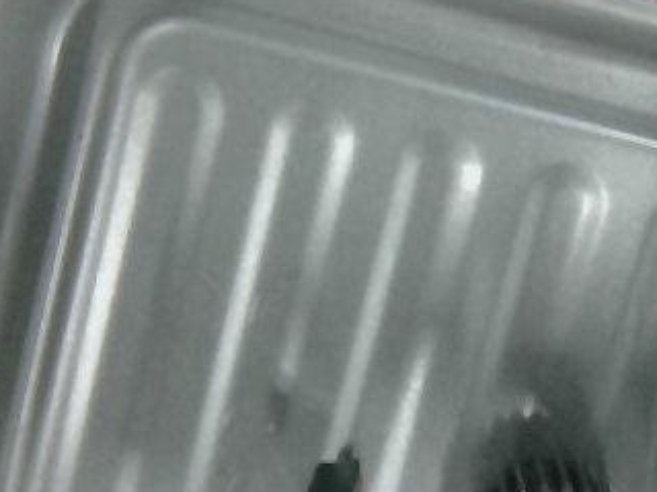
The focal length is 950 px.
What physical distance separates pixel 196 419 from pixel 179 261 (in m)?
0.026

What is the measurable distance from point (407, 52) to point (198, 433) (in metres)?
0.070

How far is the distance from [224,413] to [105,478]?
2.2 cm

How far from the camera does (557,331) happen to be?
15.3 centimetres

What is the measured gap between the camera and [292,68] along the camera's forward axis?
0.147m

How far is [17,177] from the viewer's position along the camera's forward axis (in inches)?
5.98

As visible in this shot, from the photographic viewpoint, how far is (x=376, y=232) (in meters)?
0.152

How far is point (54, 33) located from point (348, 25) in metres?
0.044

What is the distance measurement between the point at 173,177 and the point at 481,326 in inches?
2.13

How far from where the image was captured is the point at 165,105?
0.150 m

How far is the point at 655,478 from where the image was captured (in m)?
0.157

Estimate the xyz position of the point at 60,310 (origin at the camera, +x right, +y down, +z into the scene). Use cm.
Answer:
(-4.2, 1.0, 15.8)

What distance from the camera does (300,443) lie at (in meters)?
0.160

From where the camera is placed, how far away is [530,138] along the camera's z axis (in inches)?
5.77

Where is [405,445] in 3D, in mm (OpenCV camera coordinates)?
(13, 33, 159)

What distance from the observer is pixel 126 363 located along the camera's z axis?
6.27 inches

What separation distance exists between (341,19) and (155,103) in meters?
0.031

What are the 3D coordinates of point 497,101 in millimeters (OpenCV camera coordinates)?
(26, -22, 146)
